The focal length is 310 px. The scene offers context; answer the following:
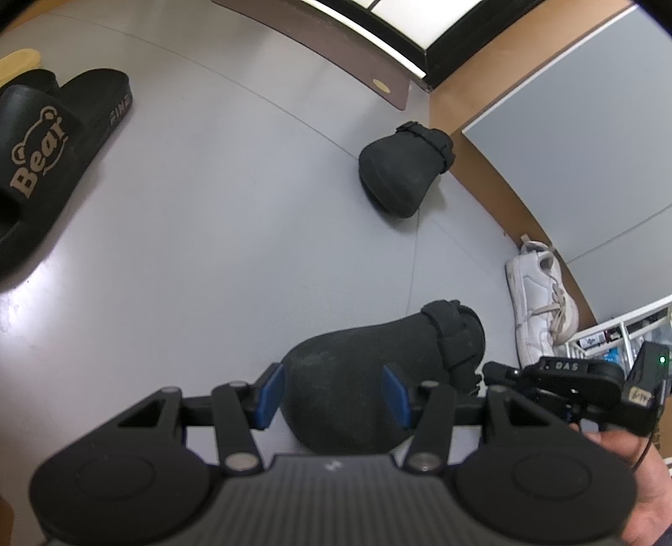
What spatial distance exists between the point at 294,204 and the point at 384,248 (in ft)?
0.428

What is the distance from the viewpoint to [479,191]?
25.20 inches

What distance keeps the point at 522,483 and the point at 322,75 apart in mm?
662

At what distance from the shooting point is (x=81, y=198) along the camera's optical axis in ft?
0.671

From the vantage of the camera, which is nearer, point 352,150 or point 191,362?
point 191,362

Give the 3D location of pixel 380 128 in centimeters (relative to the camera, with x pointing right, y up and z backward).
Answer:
(9.4, 33.1, -52.7)

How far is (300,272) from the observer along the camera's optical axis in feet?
1.024

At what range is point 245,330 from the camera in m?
0.259

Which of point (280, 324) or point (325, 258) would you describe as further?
point (325, 258)

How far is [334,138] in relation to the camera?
42.9cm

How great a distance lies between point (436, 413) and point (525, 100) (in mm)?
641

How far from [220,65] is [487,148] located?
53.4 cm

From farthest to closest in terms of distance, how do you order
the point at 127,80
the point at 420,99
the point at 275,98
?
the point at 420,99, the point at 275,98, the point at 127,80

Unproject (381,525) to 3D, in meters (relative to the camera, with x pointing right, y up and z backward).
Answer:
(0.008, -0.037, -0.042)

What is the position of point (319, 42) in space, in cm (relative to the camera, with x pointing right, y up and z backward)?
(-2.9, 64.0, -57.4)

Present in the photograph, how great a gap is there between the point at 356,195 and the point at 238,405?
364 mm

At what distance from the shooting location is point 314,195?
0.361m

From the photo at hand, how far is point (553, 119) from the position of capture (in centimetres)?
42.4

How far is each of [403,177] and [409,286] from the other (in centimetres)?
14.5

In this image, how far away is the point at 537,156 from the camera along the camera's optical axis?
50.7 cm

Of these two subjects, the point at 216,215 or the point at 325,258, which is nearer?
the point at 216,215

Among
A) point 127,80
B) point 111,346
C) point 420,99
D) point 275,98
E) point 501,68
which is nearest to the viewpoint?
point 111,346

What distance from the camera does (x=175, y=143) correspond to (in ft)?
0.912
